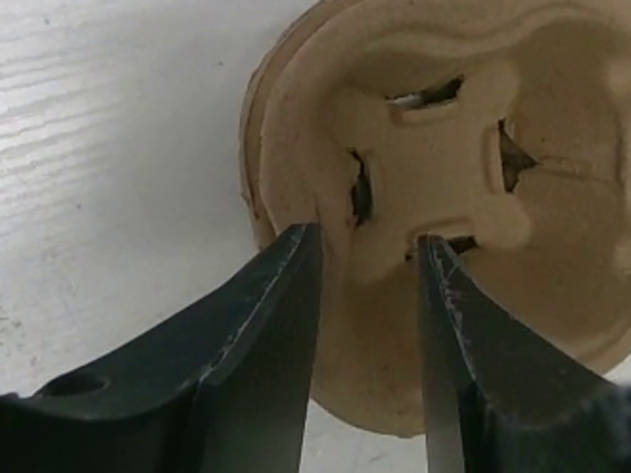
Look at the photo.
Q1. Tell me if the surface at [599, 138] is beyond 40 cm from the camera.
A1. Nope.

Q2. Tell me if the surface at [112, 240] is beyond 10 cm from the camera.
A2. Yep.

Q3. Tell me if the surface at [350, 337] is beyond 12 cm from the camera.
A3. Yep.

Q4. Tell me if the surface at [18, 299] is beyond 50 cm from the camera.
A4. Nope.

